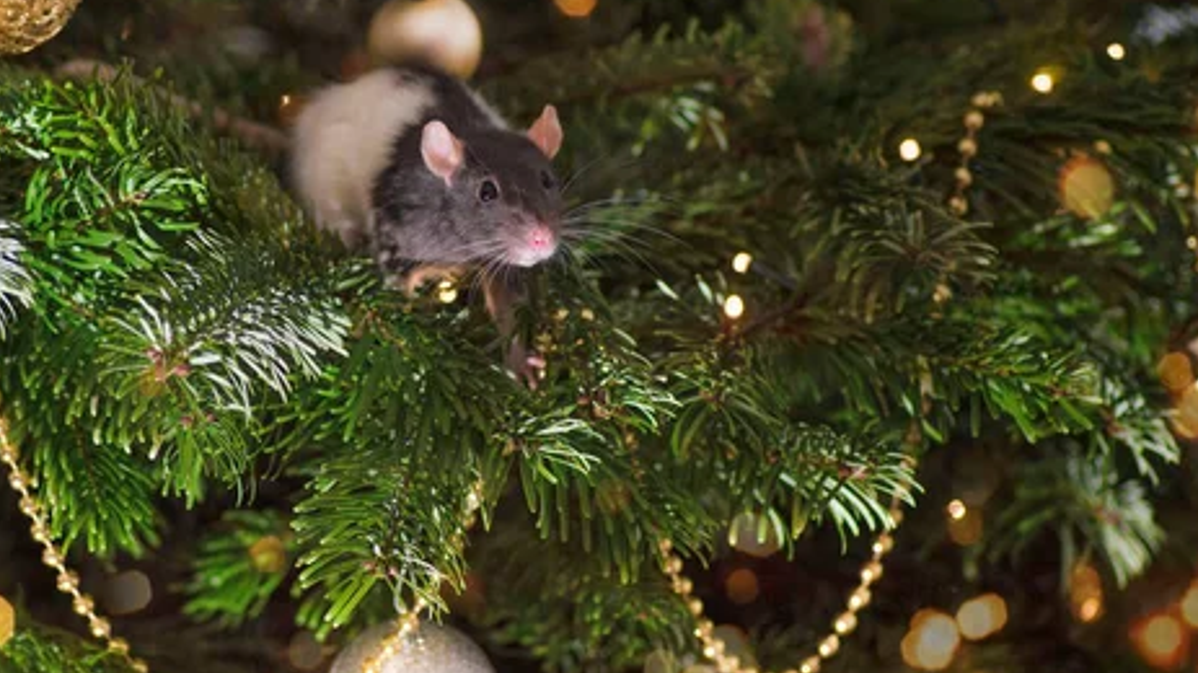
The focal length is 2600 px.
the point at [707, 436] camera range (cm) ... 104
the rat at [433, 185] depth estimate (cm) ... 116
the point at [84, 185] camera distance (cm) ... 101
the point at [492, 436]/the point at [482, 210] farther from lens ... point at [482, 210]
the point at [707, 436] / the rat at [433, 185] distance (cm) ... 20
